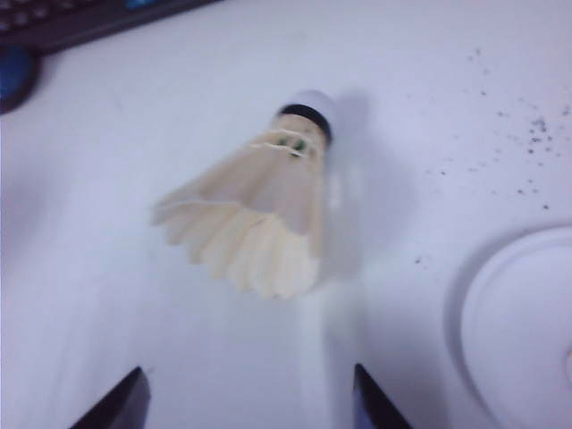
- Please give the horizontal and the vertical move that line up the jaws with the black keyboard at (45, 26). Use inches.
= 6.9 left, then 1.7 up
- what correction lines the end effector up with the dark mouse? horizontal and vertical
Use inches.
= 7.4 left, then 0.9 up
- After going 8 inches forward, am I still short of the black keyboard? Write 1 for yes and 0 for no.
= 1
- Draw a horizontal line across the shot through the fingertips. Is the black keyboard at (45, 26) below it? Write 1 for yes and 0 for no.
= 0
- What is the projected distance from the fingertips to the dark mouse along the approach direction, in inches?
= 9.2
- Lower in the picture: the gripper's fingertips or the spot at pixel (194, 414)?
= the spot at pixel (194, 414)
